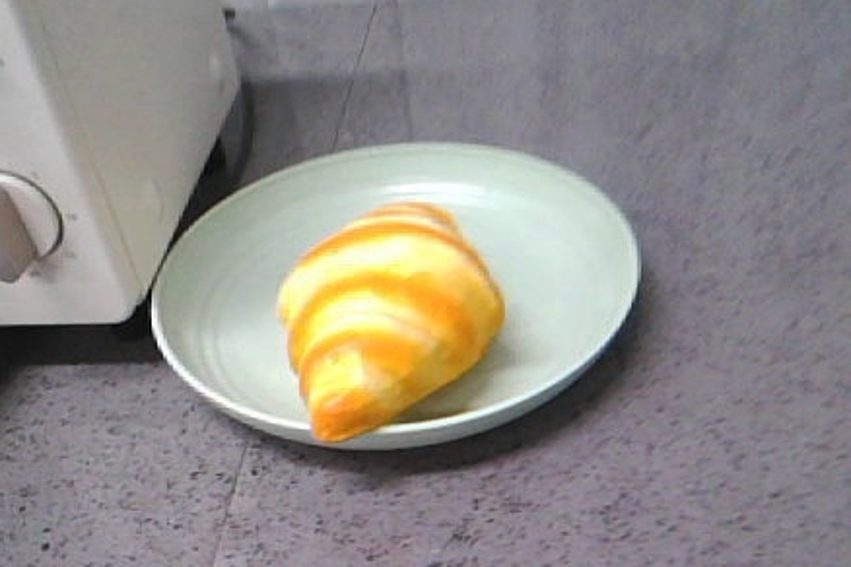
Prompt: Tell me how wide the bread located at <393, 305> is. I need it in cm.
Response: About 7.6 cm.

Prompt: how far between the bread located at <393, 305> and the plate located at <558, 247>
I need it in cm.
Response: That's roughly 12.1 cm.

Prompt: Tell me how far into the scene the plate located at <558, 247> sits, measured from the camera. I need it in cm.
Response: Around 41.1 cm.

